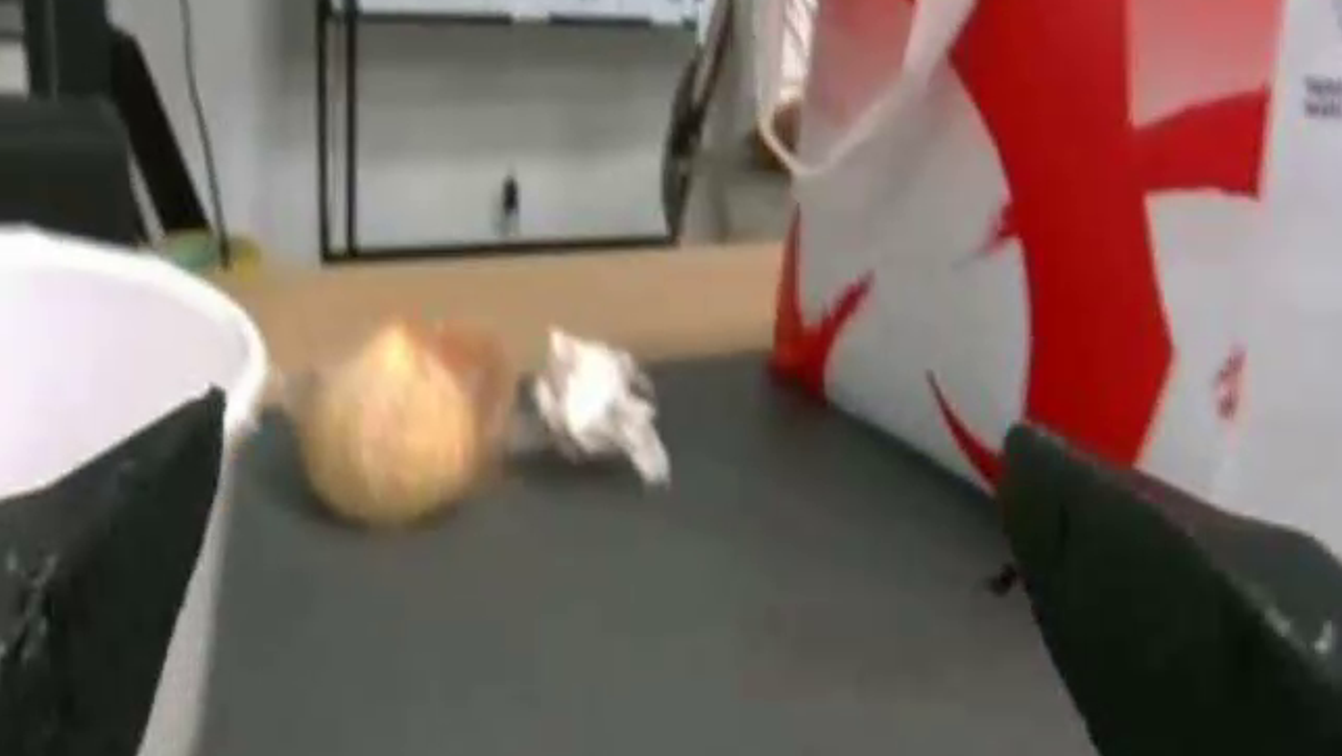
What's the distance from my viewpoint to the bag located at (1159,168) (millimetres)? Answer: 373 millimetres.
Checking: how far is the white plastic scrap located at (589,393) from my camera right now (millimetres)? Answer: 457 millimetres.
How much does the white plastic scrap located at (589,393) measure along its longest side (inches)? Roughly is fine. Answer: 2 inches.
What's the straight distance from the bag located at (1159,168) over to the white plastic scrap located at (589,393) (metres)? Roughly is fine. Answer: 0.23 metres.
